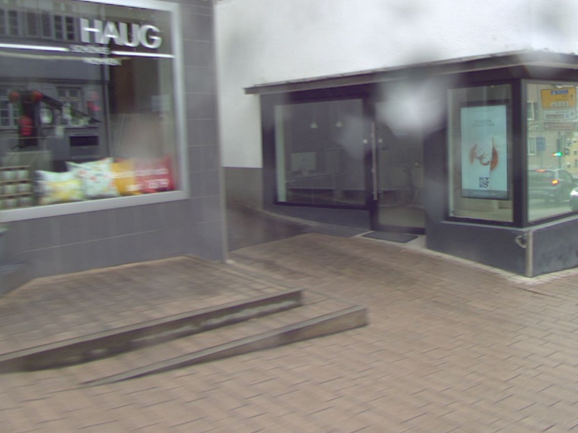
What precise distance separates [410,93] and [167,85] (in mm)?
3788

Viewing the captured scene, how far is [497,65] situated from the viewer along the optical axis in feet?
24.0

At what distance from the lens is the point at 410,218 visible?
35.1 feet

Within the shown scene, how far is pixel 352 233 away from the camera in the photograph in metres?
9.28

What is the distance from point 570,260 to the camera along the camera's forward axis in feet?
26.3

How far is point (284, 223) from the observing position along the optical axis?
1031cm

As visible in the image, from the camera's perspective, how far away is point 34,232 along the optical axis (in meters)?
5.79

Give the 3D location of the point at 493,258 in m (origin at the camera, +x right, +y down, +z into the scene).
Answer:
(2.66, 0.53, 7.74)

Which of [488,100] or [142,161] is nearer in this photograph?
[142,161]

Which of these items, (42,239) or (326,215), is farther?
(326,215)

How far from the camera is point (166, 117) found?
7074 millimetres

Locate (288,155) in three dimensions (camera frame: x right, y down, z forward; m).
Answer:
(-0.01, -1.42, 14.19)

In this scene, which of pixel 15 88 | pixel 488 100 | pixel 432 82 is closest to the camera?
pixel 432 82

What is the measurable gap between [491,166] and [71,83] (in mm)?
7778

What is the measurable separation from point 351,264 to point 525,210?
7.48 feet

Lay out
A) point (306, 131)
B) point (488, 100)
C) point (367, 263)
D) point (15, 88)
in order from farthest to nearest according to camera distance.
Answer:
point (306, 131) > point (488, 100) > point (15, 88) > point (367, 263)

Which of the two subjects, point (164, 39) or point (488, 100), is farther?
point (488, 100)

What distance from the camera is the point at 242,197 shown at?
38.2 feet

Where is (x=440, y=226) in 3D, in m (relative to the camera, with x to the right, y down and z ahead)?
(2.12, 0.13, 8.26)

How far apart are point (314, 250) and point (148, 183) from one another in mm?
2635

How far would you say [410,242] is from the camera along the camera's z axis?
8720mm

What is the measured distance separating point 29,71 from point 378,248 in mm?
6959

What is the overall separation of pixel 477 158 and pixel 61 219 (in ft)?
26.0
